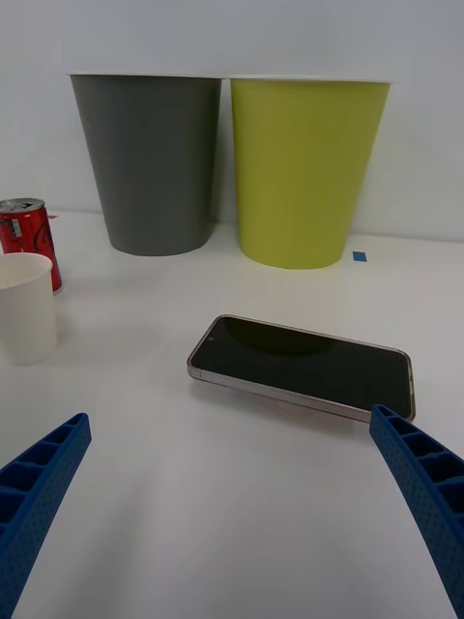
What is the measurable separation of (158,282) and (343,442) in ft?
0.988

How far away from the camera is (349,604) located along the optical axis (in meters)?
0.185

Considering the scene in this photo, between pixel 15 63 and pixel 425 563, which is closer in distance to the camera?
pixel 425 563

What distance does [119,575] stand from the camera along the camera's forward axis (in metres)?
0.194

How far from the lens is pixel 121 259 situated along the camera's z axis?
542 mm

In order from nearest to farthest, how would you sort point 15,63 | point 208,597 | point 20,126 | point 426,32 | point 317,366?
point 208,597 → point 317,366 → point 426,32 → point 15,63 → point 20,126

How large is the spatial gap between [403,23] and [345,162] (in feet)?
0.754

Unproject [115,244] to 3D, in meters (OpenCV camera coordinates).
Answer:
(-0.173, -0.100, 0.570)

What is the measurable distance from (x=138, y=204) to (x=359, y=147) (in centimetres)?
28.8

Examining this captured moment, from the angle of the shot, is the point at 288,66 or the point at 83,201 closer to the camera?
the point at 288,66

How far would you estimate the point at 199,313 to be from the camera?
0.418 m

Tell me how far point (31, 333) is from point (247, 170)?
32.0 cm

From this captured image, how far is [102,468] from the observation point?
9.77 inches

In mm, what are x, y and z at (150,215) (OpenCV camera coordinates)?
(-110, -130, 518)

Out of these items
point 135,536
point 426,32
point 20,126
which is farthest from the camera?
point 20,126

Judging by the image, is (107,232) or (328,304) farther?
(107,232)

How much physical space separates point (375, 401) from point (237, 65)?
53.0cm

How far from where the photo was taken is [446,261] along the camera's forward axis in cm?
56.3

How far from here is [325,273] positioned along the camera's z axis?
20.46 inches

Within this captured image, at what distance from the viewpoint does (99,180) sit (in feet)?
1.706

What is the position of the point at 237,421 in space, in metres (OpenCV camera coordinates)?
(0.005, 0.084, 0.286)

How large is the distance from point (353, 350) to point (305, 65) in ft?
1.496

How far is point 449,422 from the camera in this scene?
0.953 feet
